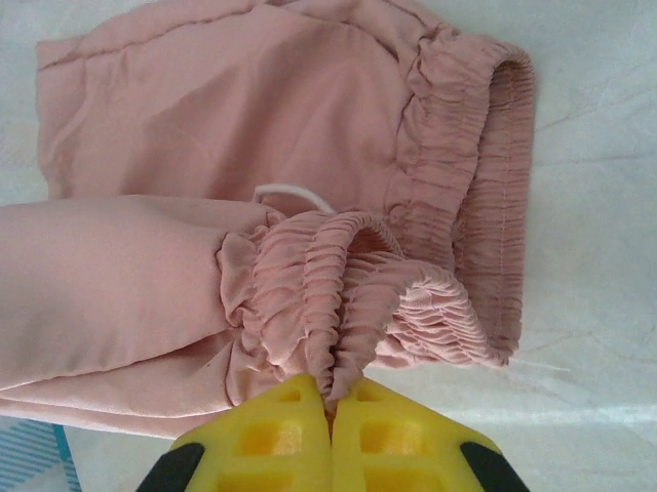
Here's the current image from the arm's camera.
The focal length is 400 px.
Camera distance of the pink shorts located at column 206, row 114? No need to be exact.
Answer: I'd say 28 cm.
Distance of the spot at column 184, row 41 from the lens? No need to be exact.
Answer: Approximately 30 cm.
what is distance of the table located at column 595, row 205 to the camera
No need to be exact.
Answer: That's 18 cm.
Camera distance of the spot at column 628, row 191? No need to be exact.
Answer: The camera is 17 cm from the spot at column 628, row 191.
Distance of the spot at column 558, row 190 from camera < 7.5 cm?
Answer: Nope.
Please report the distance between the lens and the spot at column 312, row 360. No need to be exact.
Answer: Maybe 9 cm.
